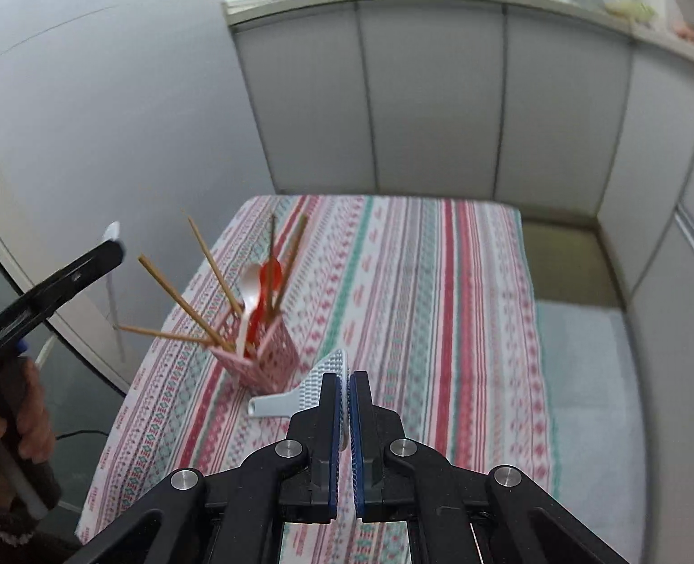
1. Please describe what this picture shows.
The picture shows a black gripper over a table with a striped, patterned cloth, on which a pink basket of utensils and a white paddle rest, with a hand and another black device at the left edge.
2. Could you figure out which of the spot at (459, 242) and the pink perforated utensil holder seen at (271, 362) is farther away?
The spot at (459, 242)
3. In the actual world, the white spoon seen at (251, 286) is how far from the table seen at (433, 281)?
25.6 cm
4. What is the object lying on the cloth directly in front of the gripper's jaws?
It is a white paddle with a textured head, resembling a rice paddle.
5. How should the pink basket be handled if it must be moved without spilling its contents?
It should be gripped gently by its sides and kept upright while it is moved.
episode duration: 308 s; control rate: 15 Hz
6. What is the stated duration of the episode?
The stated duration of the episode is 308 s.
